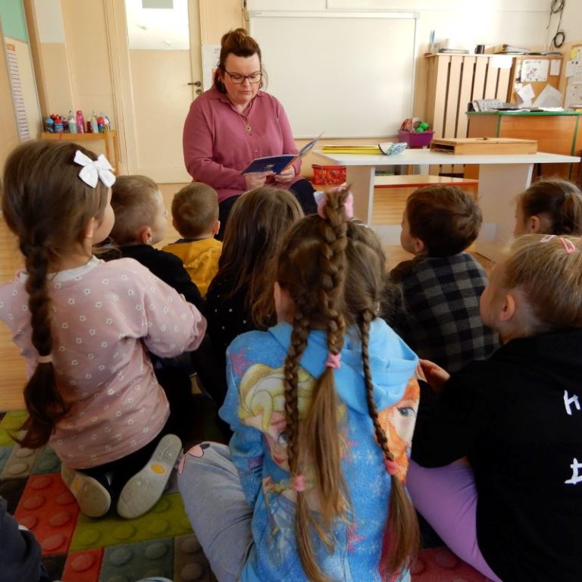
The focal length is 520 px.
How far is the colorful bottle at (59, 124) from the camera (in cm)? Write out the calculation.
Edges: (57, 114), (59, 133)
True size ~ 19.3 cm
Size in pixels = sqrt((59 - 57)**2 + (133 - 114)**2) = 19 px
Depth = focal length * true size / size in pixels = 520 * 19.3 / 19 = 528.2 cm
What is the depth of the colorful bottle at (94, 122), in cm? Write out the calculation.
Edges: (93, 114), (95, 133)
True size ~ 20.1 cm
Size in pixels = sqrt((95 - 93)**2 + (133 - 114)**2) = 19 px
Depth = focal length * true size / size in pixels = 520 * 20.1 / 19 = 550.1 cm
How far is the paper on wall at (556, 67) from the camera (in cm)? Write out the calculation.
Edges: (556, 59), (554, 76)
True size ~ 19.1 cm
Size in pixels = sqrt((556 - 554)**2 + (76 - 59)**2) = 17 px
Depth = focal length * true size / size in pixels = 520 * 19.1 / 17 = 584.2 cm
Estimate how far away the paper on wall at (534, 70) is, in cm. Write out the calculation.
Edges: (520, 70), (548, 70)
True size ~ 32.2 cm
Size in pixels = 548 - 520 = 28 px
Depth = focal length * true size / size in pixels = 520 * 32.2 / 28 = 598.0 cm
